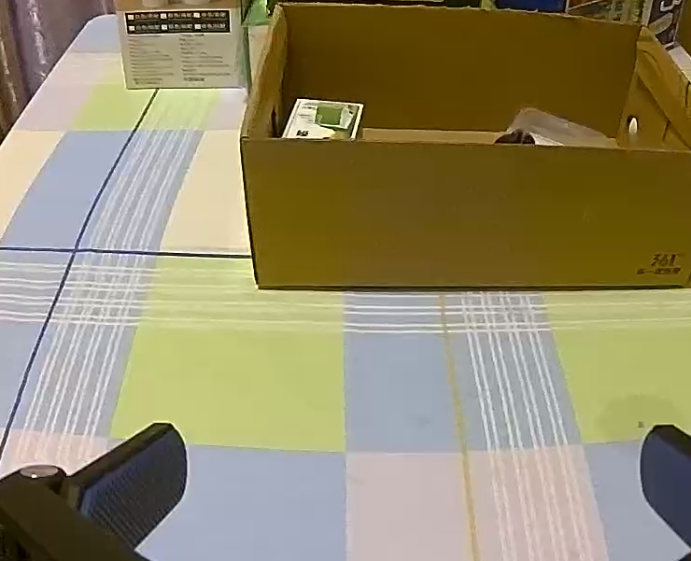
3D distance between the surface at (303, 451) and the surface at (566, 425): 16.6cm
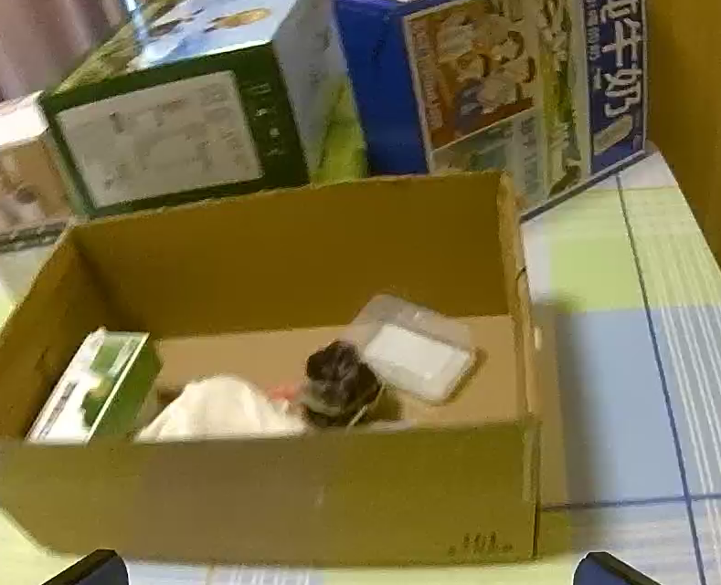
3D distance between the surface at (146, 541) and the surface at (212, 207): 23.3cm
